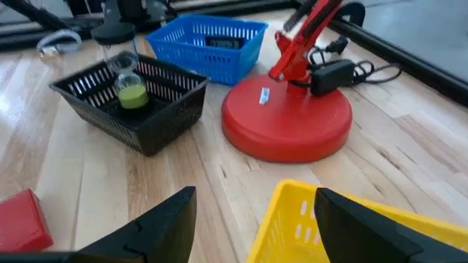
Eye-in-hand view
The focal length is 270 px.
To drag the black slatted plastic basket at column 149, row 130 toward the middle of the image, which side of it do you hold, right or left? Answer: Right
If the gripper pushed the red block at column 18, row 231 sideways away from itself, which way would the red block at column 18, row 231 slide, right or left, from the camera's view? Answer: Left
Is the horizontal gap from the red block at column 18, row 231 to the right edge bigger than half the image width? Answer: Yes
